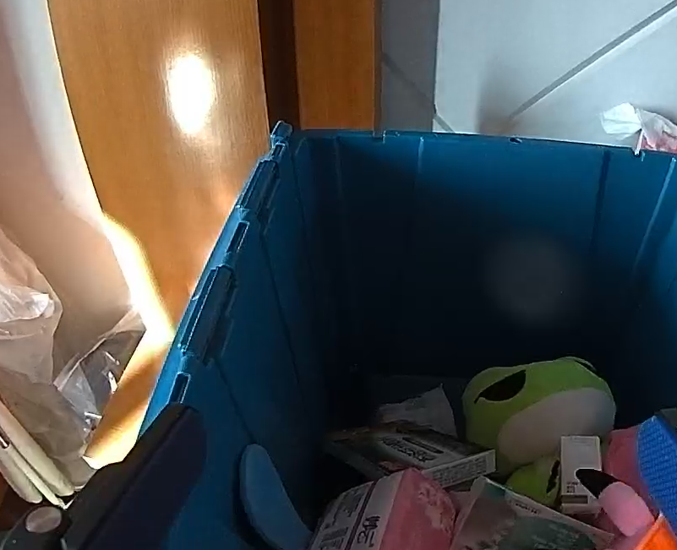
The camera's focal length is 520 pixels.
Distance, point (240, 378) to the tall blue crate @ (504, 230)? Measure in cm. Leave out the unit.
29.1

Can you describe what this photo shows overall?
A large blue plastic crate holds a jumble of items, including a green plush toy, some boxes and a pink package. Behind it are a wooden panel and a pale wall, and clear plastic bags sit off to the left. Dark parts that look like the gripper reach in from the bottom left.

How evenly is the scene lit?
The lighting is uneven, with bright glare on the wooden surface at the left and deep shadow across much of the picture.

